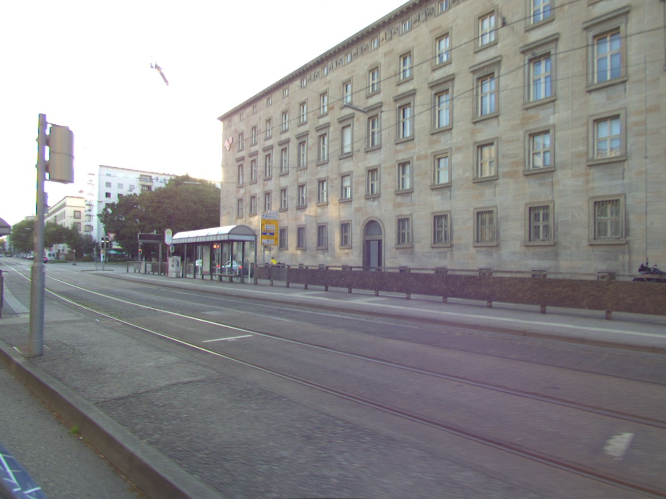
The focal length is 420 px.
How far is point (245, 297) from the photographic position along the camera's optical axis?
614 inches

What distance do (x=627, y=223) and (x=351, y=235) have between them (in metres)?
20.1

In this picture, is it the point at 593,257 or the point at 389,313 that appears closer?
the point at 389,313

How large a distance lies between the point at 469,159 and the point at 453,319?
20.2m

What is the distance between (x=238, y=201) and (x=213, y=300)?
38312 millimetres

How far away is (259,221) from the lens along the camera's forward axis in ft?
137

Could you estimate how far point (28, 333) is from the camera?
7221mm

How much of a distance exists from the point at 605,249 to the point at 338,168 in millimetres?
22152

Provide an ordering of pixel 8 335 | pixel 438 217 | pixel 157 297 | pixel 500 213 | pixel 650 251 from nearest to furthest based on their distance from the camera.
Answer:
pixel 8 335, pixel 157 297, pixel 650 251, pixel 500 213, pixel 438 217

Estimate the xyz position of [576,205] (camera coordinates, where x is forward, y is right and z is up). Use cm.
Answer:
(2240, 1304, 228)

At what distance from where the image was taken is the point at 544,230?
23.9m

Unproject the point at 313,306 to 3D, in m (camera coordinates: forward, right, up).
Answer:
(12.70, -0.60, -1.68)

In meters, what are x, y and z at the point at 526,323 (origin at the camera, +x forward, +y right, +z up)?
(9.08, 4.21, -1.56)

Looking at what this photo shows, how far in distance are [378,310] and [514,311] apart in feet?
11.7

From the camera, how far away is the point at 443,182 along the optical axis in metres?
29.3

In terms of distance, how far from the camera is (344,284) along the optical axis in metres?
16.1

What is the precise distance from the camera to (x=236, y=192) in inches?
2090

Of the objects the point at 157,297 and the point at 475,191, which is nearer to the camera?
the point at 157,297

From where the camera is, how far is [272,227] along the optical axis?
42.5m

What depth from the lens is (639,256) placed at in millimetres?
20189

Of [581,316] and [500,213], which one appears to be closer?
[581,316]

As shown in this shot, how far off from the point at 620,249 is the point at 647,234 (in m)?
1.29

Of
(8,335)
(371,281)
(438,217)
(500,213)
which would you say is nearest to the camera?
(8,335)
